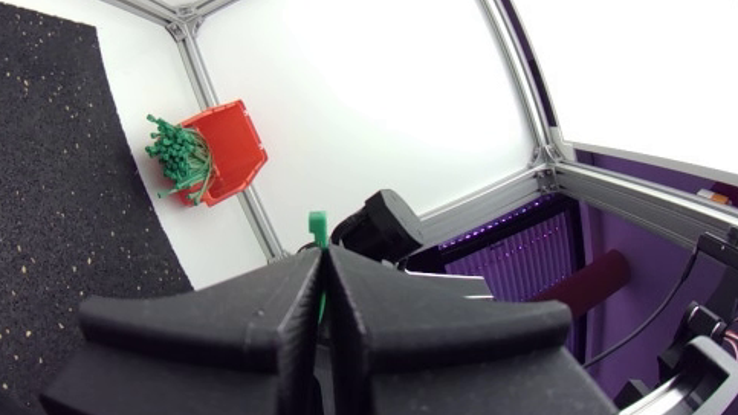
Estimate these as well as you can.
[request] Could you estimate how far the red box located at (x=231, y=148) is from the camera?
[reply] I'd say 67.0 centimeters.
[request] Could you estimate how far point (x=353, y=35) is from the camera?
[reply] I'd say 74.3 centimeters.
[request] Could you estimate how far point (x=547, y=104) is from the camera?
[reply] I'd say 85.4 centimeters.
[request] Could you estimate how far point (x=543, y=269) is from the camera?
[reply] I'd say 277.4 centimeters.
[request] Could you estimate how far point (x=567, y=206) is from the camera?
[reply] I'd say 257.2 centimeters.
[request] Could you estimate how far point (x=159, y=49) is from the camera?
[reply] I'd say 58.8 centimeters.
